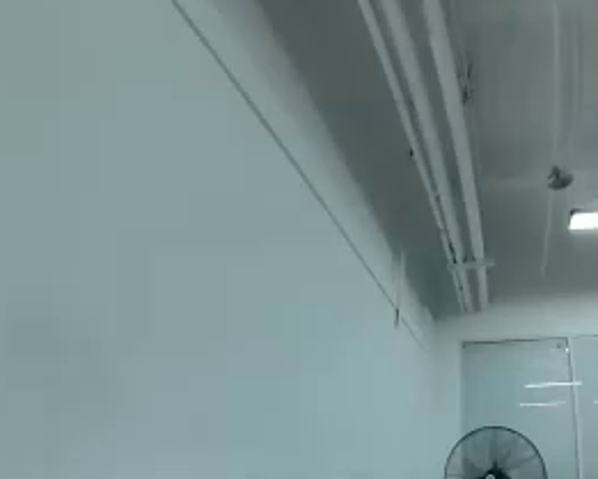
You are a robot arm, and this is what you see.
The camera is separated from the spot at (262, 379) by 1.0 m.
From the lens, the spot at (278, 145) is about 1.3 m away.
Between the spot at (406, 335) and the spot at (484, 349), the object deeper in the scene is the spot at (484, 349).
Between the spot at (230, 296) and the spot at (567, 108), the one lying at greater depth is the spot at (567, 108).
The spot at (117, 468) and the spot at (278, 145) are 1.1 m apart.
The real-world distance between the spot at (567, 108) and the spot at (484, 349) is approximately 2.2 m.
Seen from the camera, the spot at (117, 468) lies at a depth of 0.5 m.
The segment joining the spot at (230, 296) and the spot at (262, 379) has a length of 0.3 m.
